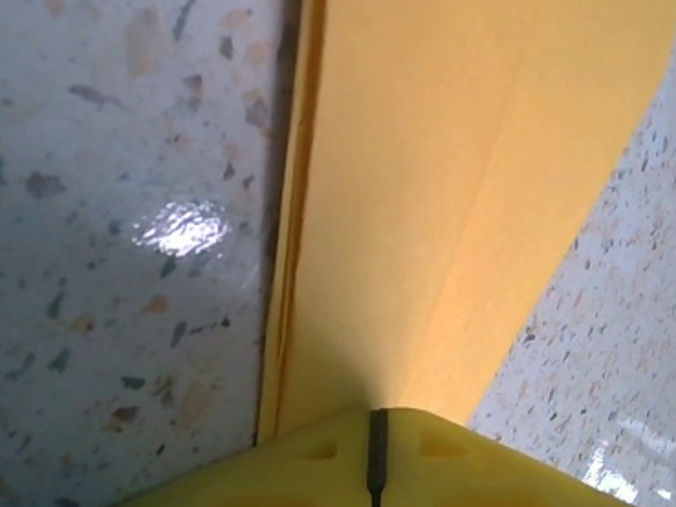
point (523,330) or point (658,293) nearer camera	Point (523,330).
point (158,405) or point (499,242) nearer camera	Point (158,405).
point (460,431) z-depth	84 mm.
point (416,88) observed depth	80 mm.
depth of point (361,0)	69 mm.
real distance point (361,0) to point (499,242)	50 mm.
